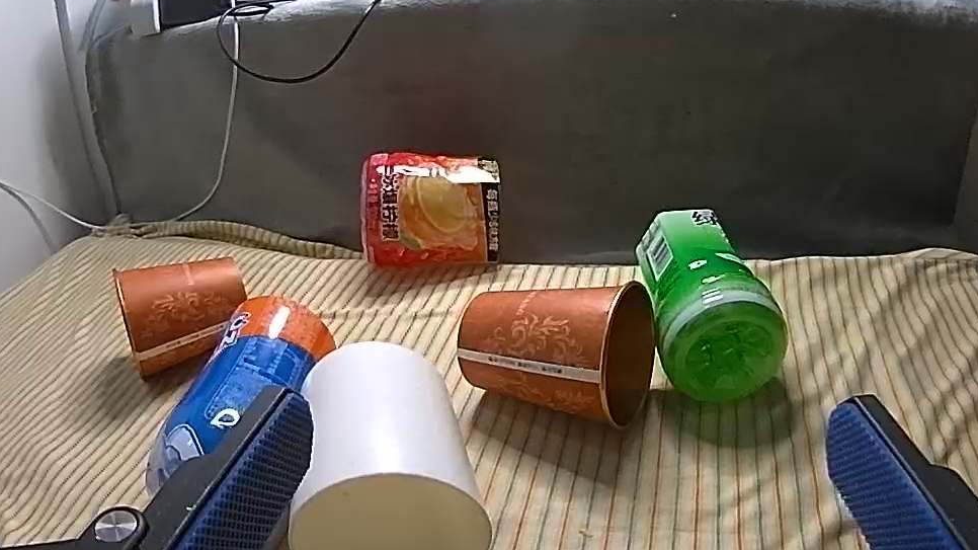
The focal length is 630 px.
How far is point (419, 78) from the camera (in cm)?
46.4
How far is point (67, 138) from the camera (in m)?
0.530
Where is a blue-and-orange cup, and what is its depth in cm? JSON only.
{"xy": [238, 380], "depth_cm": 24.2}
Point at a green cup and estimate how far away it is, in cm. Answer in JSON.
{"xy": [712, 319], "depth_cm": 28.6}
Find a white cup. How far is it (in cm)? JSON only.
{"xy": [390, 481], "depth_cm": 18.4}
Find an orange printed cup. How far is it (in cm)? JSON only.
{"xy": [535, 348], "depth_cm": 27.9}
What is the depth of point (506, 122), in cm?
47.0
